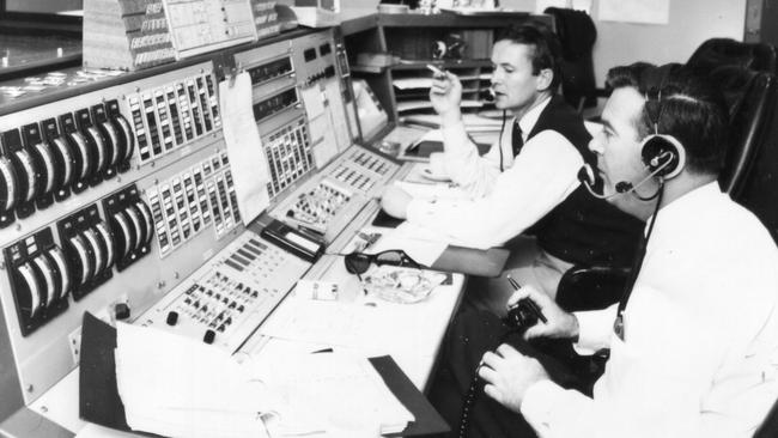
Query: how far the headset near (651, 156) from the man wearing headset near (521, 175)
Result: 0.8 metres.
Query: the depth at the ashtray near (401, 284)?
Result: 2.4 metres.
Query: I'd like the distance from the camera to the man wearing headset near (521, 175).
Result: 2.8 metres.
